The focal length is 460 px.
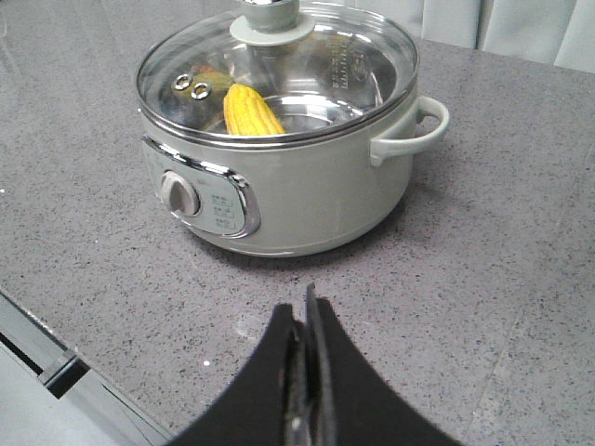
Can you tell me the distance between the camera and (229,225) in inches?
14.09

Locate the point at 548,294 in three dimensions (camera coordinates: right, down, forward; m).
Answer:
(0.204, 0.066, 0.370)

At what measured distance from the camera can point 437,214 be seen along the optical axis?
1.455 ft

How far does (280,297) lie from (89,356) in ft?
0.51

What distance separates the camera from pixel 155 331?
1.217 feet

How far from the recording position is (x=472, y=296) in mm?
373

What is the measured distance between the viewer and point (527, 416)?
30.4 cm

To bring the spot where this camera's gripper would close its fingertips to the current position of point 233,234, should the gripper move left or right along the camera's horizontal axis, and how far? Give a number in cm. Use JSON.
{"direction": "left", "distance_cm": 5.1}

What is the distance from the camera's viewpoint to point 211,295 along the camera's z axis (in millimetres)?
393

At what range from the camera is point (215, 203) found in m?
0.35

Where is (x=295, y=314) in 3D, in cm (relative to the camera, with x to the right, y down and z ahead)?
(0.0, 2.3, 10.4)

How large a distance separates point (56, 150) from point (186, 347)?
34.7cm

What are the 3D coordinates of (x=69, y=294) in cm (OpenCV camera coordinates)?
(-19.7, 7.2, 40.5)

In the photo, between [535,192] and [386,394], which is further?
[535,192]

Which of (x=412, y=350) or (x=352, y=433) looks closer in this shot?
(x=352, y=433)

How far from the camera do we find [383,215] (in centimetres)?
40.1

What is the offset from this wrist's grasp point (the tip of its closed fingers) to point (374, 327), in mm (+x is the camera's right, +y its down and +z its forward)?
(59, 58, 242)

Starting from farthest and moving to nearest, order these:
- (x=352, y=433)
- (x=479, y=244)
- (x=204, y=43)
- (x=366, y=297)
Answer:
(x=204, y=43) → (x=479, y=244) → (x=366, y=297) → (x=352, y=433)

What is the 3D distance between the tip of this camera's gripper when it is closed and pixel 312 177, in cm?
22.3

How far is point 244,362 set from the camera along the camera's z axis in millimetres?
345

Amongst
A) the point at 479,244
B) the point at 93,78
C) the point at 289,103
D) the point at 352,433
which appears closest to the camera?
the point at 352,433

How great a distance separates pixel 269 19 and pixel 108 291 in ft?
0.87

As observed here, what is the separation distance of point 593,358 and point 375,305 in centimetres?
15.7

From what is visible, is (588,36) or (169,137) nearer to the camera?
(169,137)

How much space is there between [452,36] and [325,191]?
471 mm

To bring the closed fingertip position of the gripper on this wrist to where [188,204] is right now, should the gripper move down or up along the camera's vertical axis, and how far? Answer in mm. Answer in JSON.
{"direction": "up", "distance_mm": 38}

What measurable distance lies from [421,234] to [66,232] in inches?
13.66
